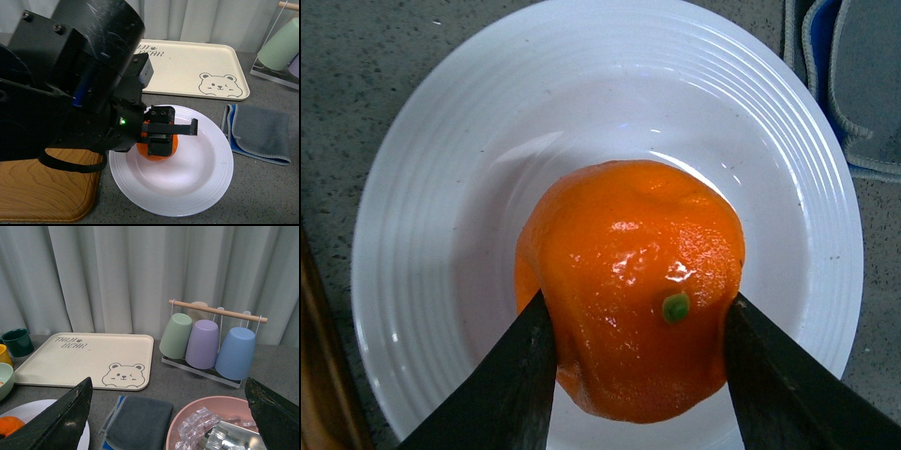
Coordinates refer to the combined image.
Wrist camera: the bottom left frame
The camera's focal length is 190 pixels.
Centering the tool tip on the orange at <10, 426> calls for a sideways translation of 26.3cm to the left.
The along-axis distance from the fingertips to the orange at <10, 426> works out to 13.6cm.
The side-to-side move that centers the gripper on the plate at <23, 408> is 29.1cm to the left.
